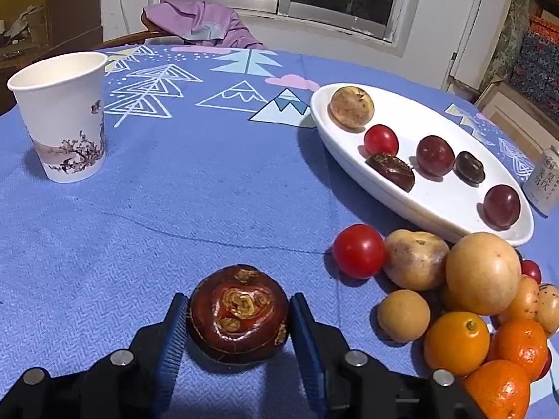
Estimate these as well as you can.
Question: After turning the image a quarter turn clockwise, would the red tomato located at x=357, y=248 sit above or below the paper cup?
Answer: below

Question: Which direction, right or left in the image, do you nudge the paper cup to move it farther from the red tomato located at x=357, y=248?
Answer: left

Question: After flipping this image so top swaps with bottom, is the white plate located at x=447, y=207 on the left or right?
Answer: right

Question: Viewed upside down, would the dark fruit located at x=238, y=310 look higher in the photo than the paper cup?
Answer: yes

